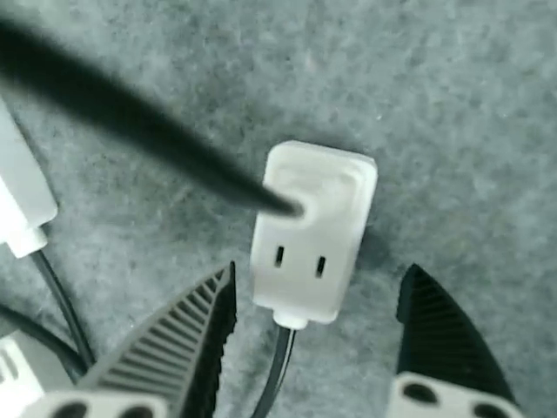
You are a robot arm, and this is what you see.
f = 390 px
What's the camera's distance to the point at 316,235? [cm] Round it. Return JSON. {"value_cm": 11}
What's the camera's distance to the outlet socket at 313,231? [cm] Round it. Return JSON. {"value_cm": 11}
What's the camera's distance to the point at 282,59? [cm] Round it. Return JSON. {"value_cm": 11}
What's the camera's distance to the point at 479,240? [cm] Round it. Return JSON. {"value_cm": 12}
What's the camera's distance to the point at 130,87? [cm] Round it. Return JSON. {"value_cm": 11}
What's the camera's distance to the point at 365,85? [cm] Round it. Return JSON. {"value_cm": 11}
